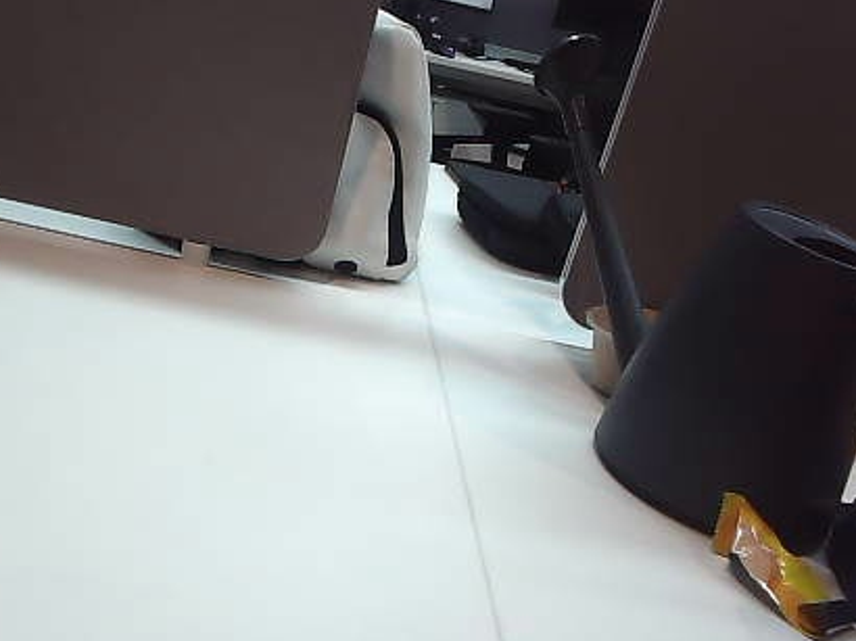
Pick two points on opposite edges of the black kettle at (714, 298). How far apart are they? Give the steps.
Actual span ≈ 18.0 cm
Endpoints: (598, 449), (783, 210)
Apparent span = √((783 − 598)² + (449 − 210)²) = 302 px
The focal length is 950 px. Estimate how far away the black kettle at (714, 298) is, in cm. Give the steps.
Depth = focal length × actual span ÷ apparent span = 950 × 18.0 ÷ 302 = 56.6 cm
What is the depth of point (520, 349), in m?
0.772
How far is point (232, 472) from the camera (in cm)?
49.2
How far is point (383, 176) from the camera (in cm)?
81.1
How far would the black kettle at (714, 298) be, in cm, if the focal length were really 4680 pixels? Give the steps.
Depth = focal length × actual span ÷ apparent span = 4680 × 18.0 ÷ 302 = 278.9 cm
